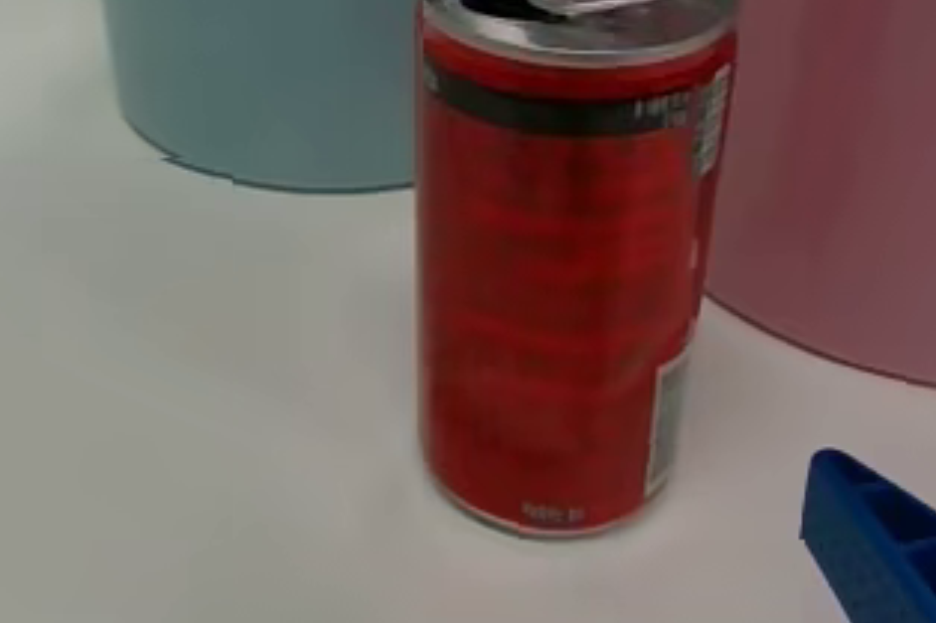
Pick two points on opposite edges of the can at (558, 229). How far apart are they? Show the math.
Real size ≈ 4.8 cm
Opposite edges: (418, 226), (707, 234)
Apparent size = √((707 − 418)² + (234 − 226)²) = 289 px
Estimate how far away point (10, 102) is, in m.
0.38
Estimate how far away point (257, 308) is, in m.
0.28
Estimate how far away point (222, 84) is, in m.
0.32
